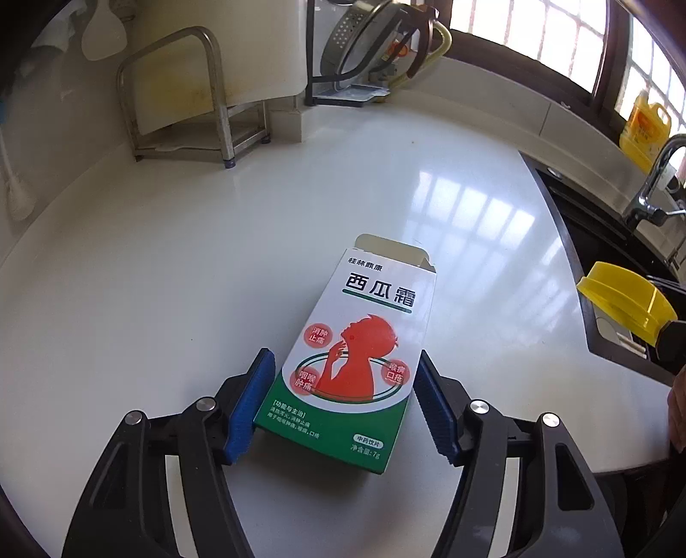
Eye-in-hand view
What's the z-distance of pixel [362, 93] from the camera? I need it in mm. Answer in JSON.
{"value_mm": 298}
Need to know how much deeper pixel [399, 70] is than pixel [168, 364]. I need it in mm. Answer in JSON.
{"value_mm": 270}
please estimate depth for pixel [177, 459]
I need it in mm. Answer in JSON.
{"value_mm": 89}
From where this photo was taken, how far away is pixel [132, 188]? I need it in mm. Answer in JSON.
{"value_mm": 231}
